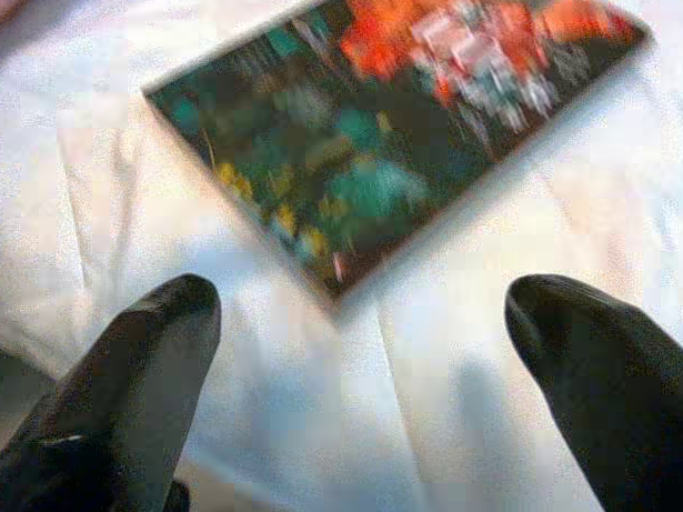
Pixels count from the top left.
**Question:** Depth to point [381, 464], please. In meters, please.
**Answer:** 0.149 meters

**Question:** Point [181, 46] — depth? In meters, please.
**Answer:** 0.216 meters

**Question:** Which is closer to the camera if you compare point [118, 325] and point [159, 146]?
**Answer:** point [118, 325]

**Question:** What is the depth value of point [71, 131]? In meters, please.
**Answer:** 0.197 meters

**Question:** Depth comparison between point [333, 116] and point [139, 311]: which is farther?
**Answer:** point [333, 116]

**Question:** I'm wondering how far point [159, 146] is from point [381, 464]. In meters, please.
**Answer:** 0.155 meters

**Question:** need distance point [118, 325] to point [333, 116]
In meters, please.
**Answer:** 0.139 meters

